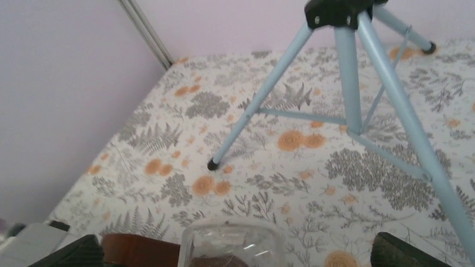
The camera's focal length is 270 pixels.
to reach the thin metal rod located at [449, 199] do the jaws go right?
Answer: Yes
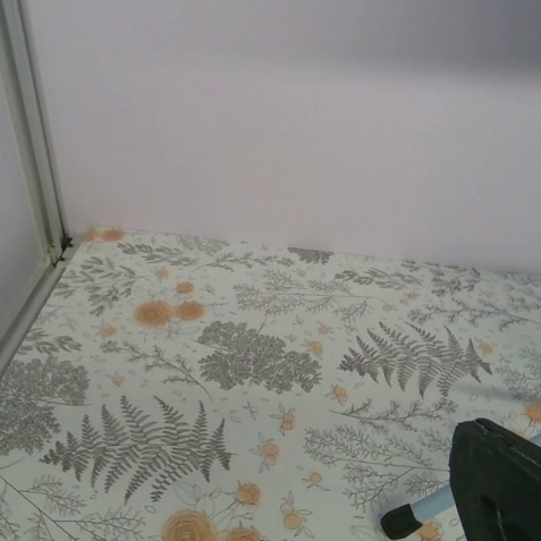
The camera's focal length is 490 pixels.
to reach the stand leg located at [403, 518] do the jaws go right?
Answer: Yes
